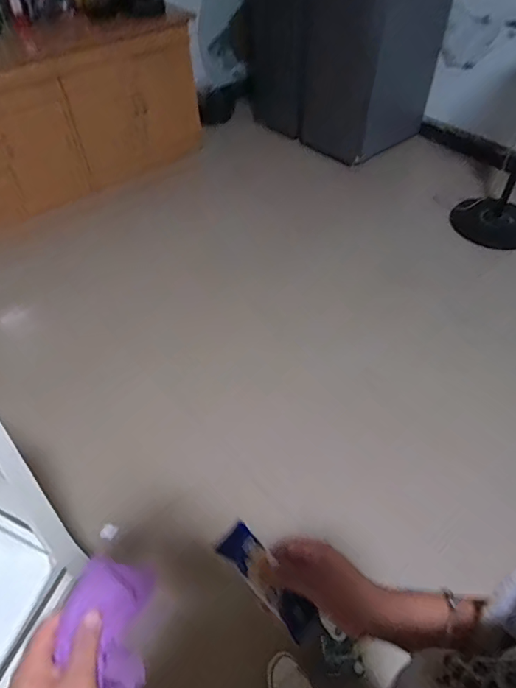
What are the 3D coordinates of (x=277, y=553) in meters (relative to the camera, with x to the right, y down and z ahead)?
(0.020, 0.219, 0.473)

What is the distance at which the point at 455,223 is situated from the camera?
89.66 inches

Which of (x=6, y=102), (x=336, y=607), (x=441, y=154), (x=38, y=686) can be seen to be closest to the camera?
(x=38, y=686)

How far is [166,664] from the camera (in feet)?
3.94

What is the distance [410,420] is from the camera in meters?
2.23

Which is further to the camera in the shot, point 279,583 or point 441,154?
point 441,154

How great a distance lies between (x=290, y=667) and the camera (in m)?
1.11

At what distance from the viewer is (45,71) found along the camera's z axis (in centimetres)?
216.7

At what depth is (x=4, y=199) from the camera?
2314mm

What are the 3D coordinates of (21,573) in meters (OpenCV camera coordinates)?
(-0.611, 0.594, 1.172)

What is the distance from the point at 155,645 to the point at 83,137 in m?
2.34

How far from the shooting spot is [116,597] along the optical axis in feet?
1.36

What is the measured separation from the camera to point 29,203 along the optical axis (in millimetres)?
2366

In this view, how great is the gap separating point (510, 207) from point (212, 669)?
91.73 inches

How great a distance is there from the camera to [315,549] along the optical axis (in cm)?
45.7

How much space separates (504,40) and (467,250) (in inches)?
38.91

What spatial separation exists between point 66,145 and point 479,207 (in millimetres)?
2127

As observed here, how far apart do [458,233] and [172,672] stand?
2.19 m

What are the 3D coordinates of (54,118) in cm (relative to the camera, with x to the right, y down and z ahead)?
(-102.7, -113.9, 229.1)

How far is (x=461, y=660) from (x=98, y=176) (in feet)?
8.80

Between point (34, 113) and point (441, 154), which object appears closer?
point (34, 113)

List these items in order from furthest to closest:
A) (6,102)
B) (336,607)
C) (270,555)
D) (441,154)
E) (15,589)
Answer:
(441,154) > (6,102) > (15,589) > (270,555) > (336,607)

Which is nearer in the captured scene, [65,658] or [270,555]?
[65,658]
